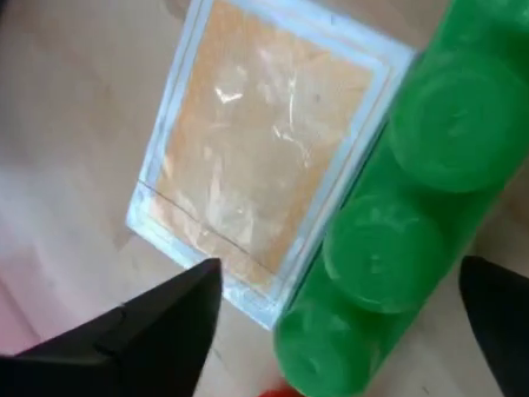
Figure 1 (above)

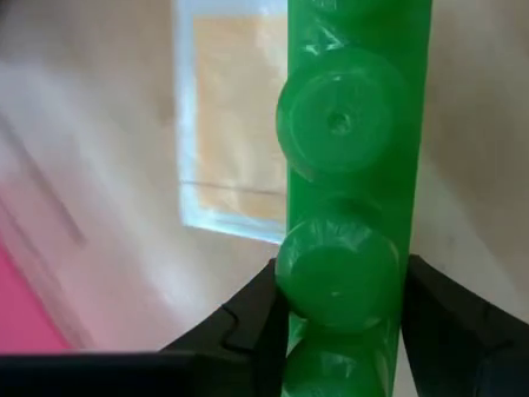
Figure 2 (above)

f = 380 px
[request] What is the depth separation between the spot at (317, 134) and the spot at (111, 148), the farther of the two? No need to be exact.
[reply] 13 cm.
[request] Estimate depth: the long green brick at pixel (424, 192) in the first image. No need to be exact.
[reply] 7 cm.
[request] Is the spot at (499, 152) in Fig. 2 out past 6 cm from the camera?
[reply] Yes.
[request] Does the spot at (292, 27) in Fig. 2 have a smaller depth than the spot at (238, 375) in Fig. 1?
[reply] Yes.
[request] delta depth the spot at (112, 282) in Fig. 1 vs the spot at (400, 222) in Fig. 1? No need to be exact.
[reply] 11 cm.
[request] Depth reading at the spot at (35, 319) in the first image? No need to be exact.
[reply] 22 cm.
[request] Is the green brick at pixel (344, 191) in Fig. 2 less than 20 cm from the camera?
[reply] Yes.
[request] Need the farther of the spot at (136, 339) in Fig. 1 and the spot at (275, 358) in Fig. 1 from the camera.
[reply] The spot at (275, 358) in Fig. 1.
